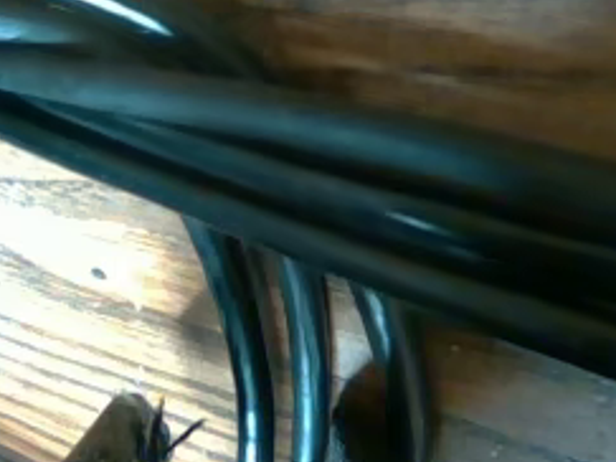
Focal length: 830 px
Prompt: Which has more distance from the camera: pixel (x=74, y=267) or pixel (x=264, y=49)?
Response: pixel (x=74, y=267)

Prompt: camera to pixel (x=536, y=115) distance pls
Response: 66 millimetres

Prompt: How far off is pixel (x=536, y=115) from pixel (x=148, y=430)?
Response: 49 millimetres

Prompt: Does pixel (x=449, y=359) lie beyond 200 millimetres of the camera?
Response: no

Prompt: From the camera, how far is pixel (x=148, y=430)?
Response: 86 millimetres

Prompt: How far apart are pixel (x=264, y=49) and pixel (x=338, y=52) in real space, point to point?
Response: 7 millimetres

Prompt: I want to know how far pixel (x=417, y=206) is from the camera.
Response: 68 millimetres

